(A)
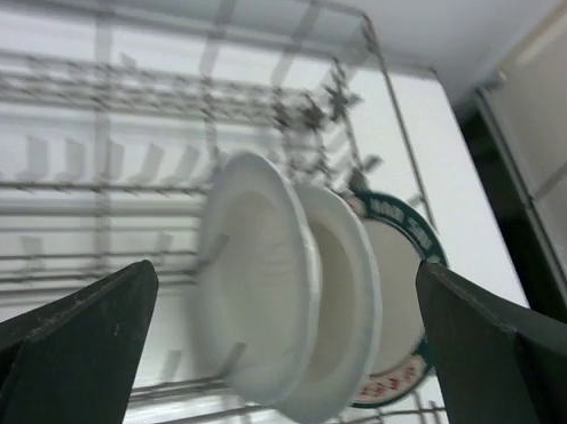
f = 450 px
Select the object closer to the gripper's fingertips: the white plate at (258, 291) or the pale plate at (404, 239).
The white plate.
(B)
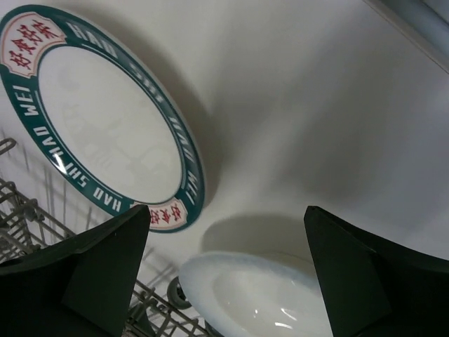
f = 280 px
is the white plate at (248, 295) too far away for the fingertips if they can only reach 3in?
Yes.
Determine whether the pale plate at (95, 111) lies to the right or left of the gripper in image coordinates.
Left.
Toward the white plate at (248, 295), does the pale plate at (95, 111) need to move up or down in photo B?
Down.
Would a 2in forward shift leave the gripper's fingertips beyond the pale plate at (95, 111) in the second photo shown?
No.
